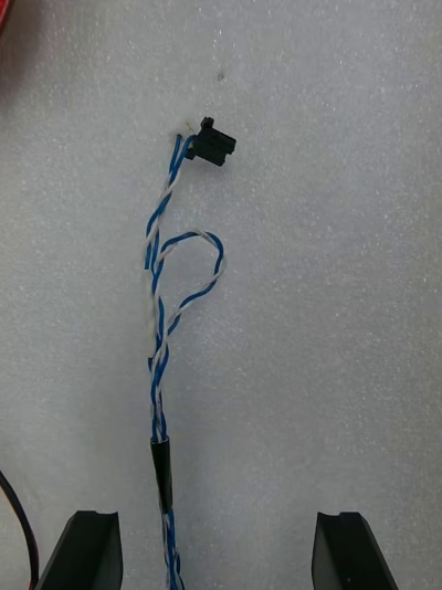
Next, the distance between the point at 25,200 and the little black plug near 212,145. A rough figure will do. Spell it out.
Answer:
five centimetres
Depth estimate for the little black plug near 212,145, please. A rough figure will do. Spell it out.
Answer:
eleven centimetres
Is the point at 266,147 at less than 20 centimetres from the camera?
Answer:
yes
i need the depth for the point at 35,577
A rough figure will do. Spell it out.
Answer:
twelve centimetres
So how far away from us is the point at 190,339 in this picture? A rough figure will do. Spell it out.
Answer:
twelve centimetres
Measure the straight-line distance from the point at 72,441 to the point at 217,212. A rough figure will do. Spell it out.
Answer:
eight centimetres
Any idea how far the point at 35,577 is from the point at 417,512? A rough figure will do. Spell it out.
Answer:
eleven centimetres
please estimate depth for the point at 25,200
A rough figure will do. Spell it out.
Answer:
twelve centimetres
